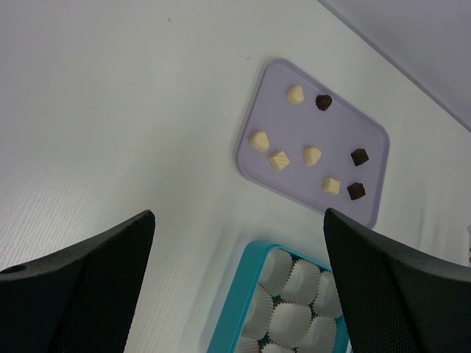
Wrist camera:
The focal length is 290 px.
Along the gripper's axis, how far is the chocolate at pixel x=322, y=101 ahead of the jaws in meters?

0.347

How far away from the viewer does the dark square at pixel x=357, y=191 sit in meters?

0.517

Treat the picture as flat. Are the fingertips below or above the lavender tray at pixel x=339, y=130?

below

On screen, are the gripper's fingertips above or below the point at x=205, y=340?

above

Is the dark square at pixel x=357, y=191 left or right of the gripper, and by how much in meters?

0.214 right

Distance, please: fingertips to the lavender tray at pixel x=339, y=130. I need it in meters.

0.441

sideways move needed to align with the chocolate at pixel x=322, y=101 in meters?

0.149 right

